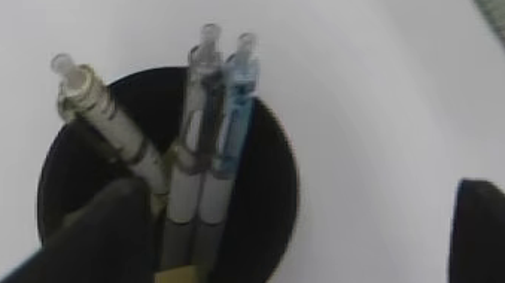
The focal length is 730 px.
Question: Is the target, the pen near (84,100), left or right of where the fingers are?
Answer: left

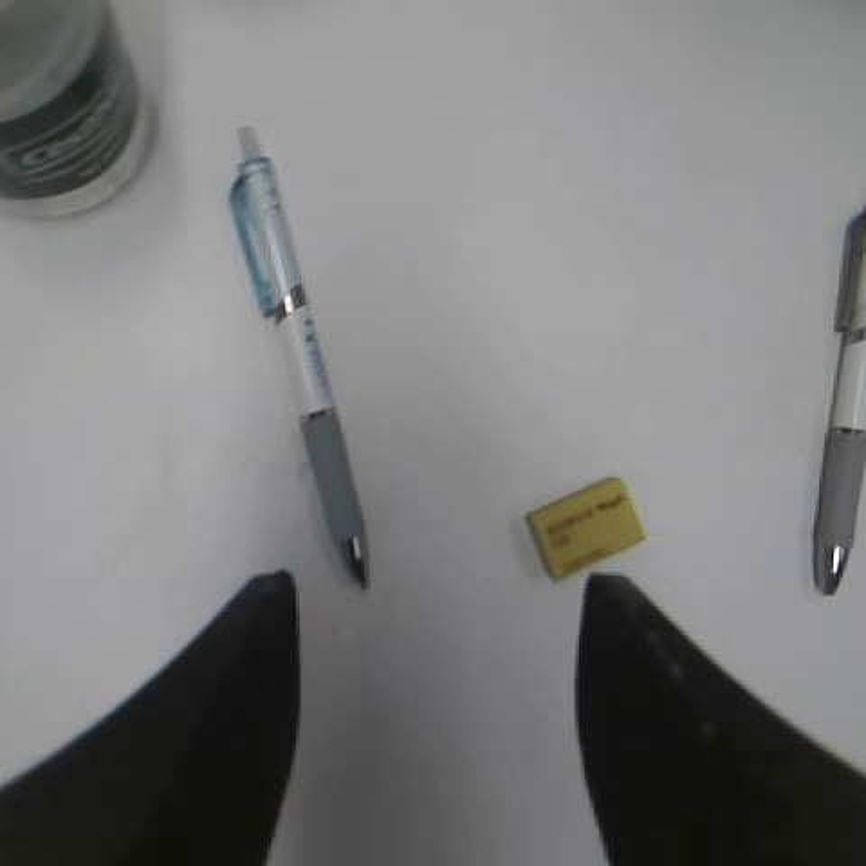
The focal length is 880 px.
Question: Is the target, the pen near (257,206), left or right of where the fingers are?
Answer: left

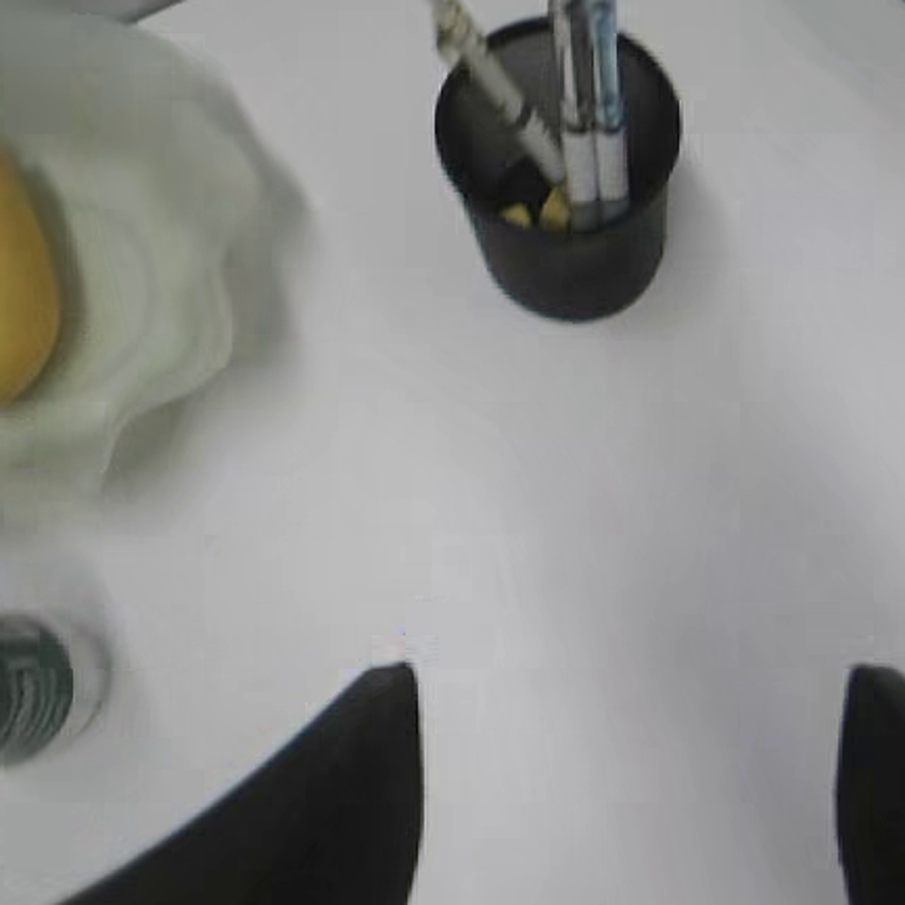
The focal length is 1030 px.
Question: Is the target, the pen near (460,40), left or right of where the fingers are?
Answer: left

